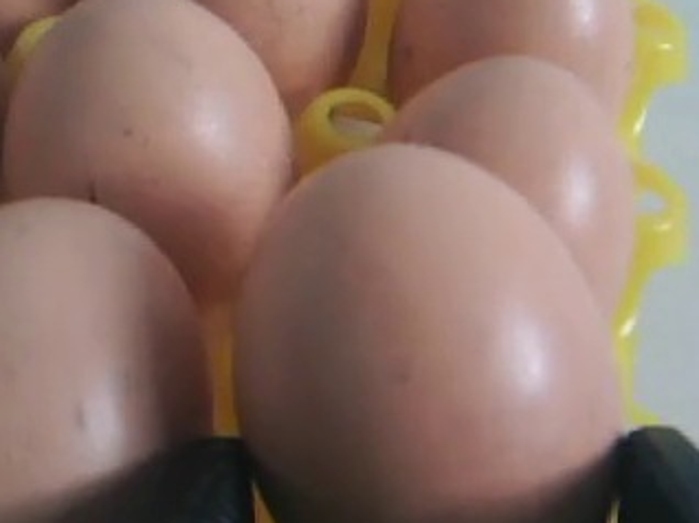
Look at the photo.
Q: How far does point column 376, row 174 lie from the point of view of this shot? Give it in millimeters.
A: about 104mm
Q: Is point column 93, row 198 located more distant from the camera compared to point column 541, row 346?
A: yes
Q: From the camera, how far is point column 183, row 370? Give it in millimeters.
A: about 113mm
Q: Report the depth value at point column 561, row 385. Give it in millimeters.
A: about 97mm
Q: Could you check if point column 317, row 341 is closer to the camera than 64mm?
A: no
